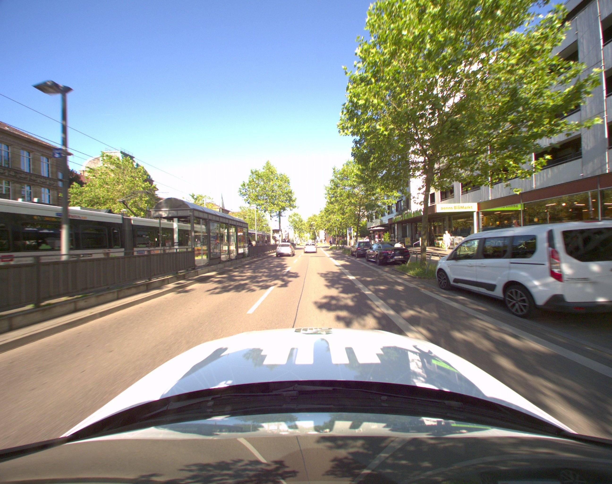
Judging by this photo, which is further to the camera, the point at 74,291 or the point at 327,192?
the point at 327,192

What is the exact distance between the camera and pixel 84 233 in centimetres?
1165

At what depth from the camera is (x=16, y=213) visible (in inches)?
363

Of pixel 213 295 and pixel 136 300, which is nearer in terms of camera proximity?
pixel 136 300

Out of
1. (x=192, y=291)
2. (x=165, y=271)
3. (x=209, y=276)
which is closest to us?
(x=192, y=291)

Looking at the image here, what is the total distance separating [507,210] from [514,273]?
777 inches

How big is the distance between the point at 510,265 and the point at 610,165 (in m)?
14.6

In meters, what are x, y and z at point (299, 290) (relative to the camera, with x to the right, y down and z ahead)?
(-0.35, 1.56, 7.32)

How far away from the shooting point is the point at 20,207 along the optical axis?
938 cm

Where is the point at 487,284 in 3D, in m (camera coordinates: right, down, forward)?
(4.14, 1.01, 5.36)

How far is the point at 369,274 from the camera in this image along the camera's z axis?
1057 cm

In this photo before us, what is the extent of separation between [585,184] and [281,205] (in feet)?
81.5

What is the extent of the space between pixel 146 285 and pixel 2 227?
842cm

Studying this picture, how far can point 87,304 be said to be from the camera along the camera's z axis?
16.2ft

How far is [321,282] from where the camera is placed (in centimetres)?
866

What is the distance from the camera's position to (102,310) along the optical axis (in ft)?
15.9

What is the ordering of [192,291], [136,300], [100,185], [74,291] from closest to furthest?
[74,291] < [136,300] < [192,291] < [100,185]

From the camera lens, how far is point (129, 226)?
1493 cm

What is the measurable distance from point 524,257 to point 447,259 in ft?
8.73

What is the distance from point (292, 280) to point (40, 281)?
6515 millimetres

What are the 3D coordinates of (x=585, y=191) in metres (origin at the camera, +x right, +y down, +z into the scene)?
(13.89, -2.43, 11.56)

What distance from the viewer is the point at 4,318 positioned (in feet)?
11.9

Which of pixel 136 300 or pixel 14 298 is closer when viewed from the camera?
pixel 14 298
